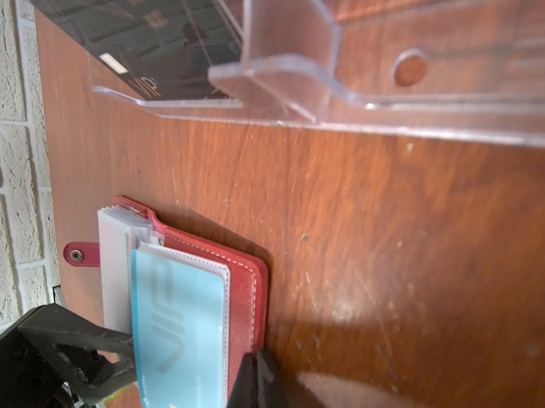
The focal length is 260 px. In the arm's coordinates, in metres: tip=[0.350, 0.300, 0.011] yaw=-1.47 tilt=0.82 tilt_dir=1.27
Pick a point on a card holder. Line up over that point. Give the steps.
Card holder: pixel (246, 282)
Going straight down, the gripper lands at: (263, 359)
Error right in the picture ~ -0.002 m
Error up in the picture ~ 0.031 m
Picture right, in the arm's axes = (cos(yaw), sin(yaw)) = (cos(-1.47), sin(-1.47)) = (0.101, -0.995)
Picture up, in the arm's axes = (-sin(yaw), cos(yaw)) = (0.995, 0.101)
Move = error right * picture right + error up * picture up = -0.002 * (0.101, -0.995) + 0.031 * (0.995, 0.101) = (0.031, 0.005) m
New position = tip + move = (0.350, 0.300) + (0.031, 0.005) = (0.381, 0.305) m
Distance to move = sqrt(0.031**2 + 0.005**2) = 0.031 m
Already lined up (within 0.02 m)? 0.031 >= 0.02, so no
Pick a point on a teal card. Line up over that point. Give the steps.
Teal card: pixel (180, 334)
Going straight down, the gripper lands at: (263, 359)
Error right in the picture ~ -0.037 m
Error up in the picture ~ 0.001 m
Picture right, in the arm's axes = (cos(yaw), sin(yaw)) = (cos(-1.47), sin(-1.47)) = (0.101, -0.995)
Picture up, in the arm's axes = (-sin(yaw), cos(yaw)) = (0.995, 0.101)
Move = error right * picture right + error up * picture up = -0.037 * (0.101, -0.995) + 0.001 * (0.995, 0.101) = (-0.003, 0.037) m
New position = tip + move = (0.350, 0.300) + (-0.003, 0.037) = (0.347, 0.337) m
Distance to move = sqrt((-0.003)**2 + 0.037**2) = 0.037 m
Already lined up (within 0.02 m)? 0.037 >= 0.02, so no
